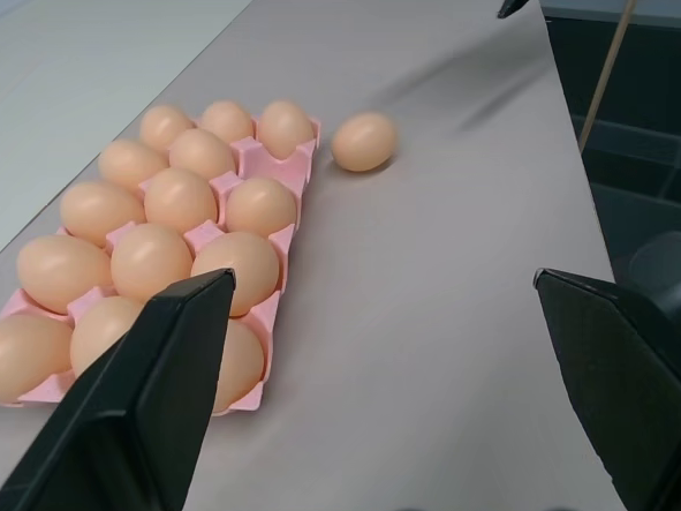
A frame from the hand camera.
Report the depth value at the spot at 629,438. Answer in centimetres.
Depth: 7.2 cm.

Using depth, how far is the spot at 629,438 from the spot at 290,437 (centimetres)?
Estimated: 14.9 cm.

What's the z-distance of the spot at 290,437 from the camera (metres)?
Estimated at 0.194 m.

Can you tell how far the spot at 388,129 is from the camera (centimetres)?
Maybe 31.0 cm.

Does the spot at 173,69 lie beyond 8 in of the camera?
yes

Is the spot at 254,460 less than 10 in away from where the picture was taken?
yes

